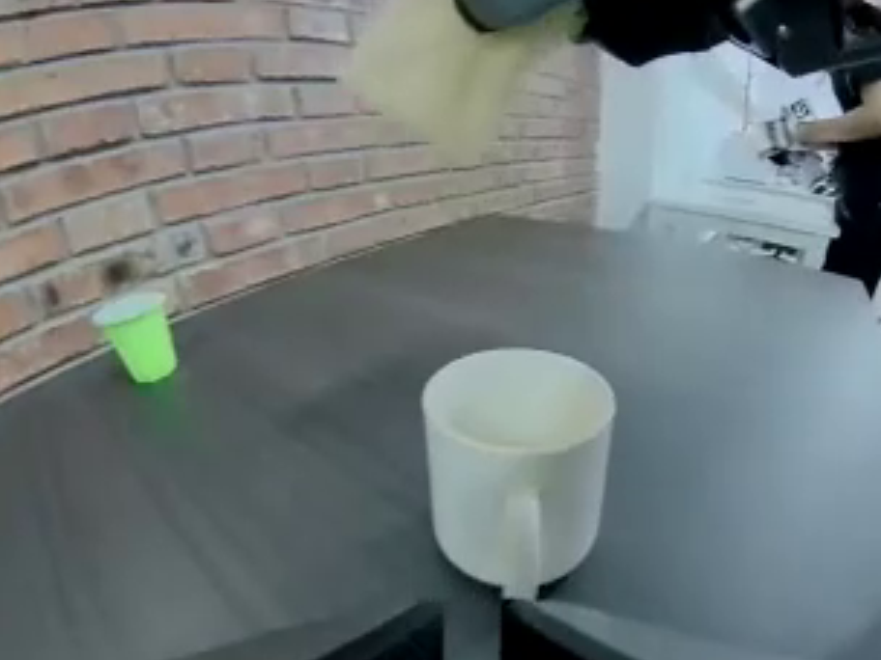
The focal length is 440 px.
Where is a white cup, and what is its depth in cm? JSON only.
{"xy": [517, 424], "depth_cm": 25.1}
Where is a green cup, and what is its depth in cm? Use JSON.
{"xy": [137, 328], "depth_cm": 39.2}
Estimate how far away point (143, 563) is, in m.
0.227
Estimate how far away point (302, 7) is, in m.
0.574
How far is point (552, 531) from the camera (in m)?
0.198
